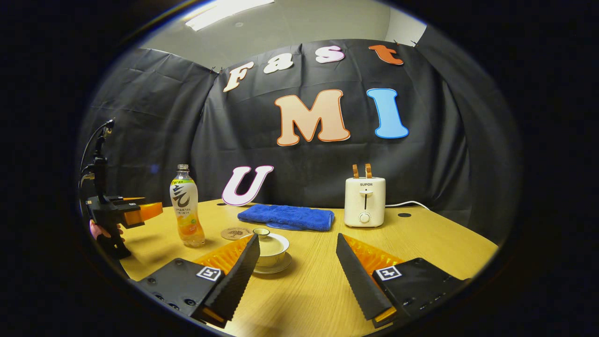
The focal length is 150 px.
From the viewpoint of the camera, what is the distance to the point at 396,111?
56.2cm

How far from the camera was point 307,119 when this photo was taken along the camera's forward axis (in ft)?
2.466

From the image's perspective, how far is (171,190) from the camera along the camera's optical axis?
0.763 feet

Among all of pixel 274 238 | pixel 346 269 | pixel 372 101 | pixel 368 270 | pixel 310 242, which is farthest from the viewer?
pixel 372 101

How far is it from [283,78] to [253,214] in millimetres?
931

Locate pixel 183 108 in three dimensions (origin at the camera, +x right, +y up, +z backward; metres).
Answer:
(-0.946, 0.578, -0.841)

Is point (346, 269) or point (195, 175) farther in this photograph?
point (195, 175)

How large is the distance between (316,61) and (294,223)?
1.077 m

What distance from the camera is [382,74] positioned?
58.8 centimetres

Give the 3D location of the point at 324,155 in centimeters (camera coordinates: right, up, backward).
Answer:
(11.8, 9.1, -73.3)

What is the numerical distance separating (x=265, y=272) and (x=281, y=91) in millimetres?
984

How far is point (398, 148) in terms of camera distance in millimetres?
574

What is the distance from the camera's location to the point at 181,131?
85.7 centimetres

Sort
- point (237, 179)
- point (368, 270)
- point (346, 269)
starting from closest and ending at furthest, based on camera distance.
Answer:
point (368, 270), point (346, 269), point (237, 179)

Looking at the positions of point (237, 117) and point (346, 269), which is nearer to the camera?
point (346, 269)

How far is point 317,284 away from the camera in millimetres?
172

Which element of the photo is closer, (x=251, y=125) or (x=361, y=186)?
(x=361, y=186)

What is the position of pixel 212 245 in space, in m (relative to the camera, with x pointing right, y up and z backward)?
(-0.214, -0.203, -0.283)

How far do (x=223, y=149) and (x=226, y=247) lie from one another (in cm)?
96.8

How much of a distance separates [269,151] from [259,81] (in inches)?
24.98

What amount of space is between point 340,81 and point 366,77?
0.510 feet

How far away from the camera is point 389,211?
555mm

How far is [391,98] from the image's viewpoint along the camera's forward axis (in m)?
0.569
